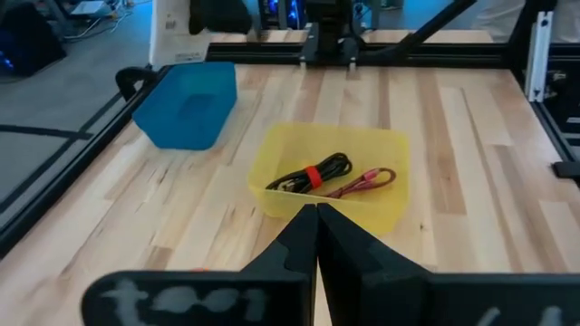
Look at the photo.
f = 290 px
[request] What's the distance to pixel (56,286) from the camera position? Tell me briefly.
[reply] Pixel (56,286) lies at roughly 34.9 cm from the camera.
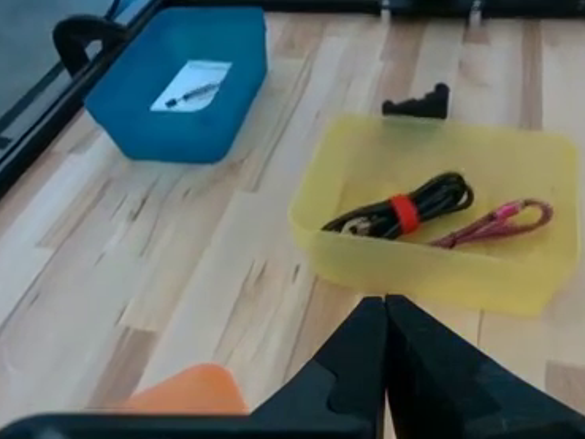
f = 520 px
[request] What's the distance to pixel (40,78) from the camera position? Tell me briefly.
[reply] Pixel (40,78) lies at roughly 246.4 cm from the camera.
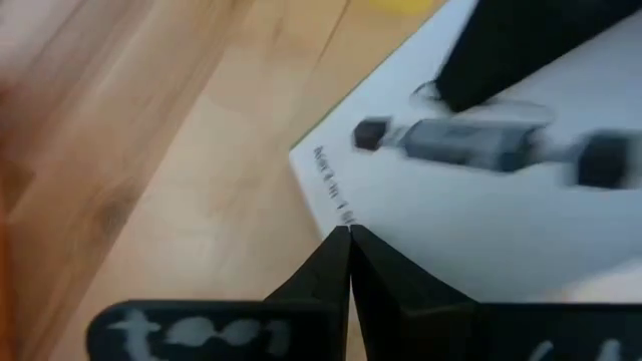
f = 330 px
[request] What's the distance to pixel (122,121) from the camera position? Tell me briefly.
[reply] Pixel (122,121) lies at roughly 14.5 cm from the camera.
